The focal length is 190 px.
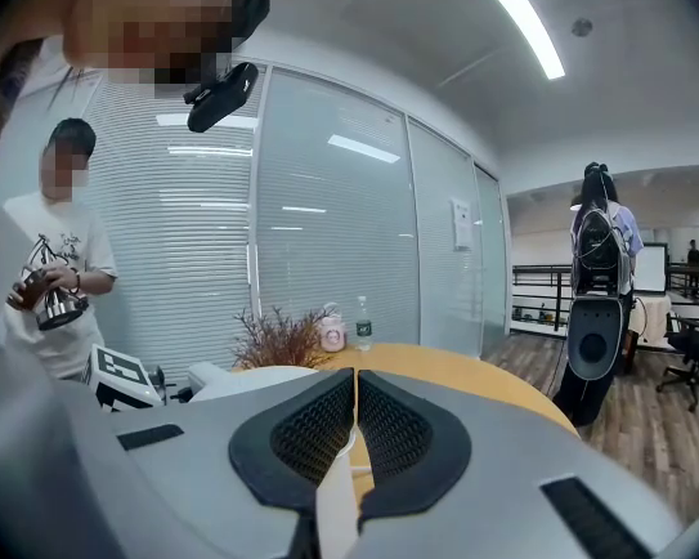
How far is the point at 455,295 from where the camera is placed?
156.6cm

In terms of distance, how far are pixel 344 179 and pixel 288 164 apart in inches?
12.52

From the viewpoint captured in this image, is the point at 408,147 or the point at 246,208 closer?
the point at 246,208

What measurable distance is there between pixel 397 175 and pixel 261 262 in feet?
3.370

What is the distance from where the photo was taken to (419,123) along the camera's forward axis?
1.303m

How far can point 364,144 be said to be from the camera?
1081 mm

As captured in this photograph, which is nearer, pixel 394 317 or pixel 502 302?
pixel 394 317

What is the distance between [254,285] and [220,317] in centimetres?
21.1

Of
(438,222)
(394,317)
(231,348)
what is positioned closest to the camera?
(231,348)

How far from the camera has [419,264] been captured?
1326 millimetres

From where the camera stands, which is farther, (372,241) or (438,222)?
(438,222)

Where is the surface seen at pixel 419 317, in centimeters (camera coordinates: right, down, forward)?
(50.3, 27.9, 135.1)

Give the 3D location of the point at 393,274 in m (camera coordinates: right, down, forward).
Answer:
(0.279, -0.028, 1.217)

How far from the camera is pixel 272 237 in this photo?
34.29 inches

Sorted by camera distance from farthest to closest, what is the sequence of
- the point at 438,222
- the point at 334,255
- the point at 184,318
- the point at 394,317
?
the point at 438,222
the point at 394,317
the point at 334,255
the point at 184,318

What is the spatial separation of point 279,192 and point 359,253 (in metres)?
0.532

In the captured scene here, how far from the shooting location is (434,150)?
140.8 centimetres

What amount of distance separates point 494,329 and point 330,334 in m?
2.356

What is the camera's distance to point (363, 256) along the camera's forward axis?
1108 mm

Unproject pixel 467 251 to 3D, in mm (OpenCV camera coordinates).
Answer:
(1121, -257, 1651)

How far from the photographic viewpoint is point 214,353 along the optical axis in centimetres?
76.5

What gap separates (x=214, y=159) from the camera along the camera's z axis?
0.714 metres

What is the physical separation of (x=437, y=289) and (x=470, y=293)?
22.14 inches
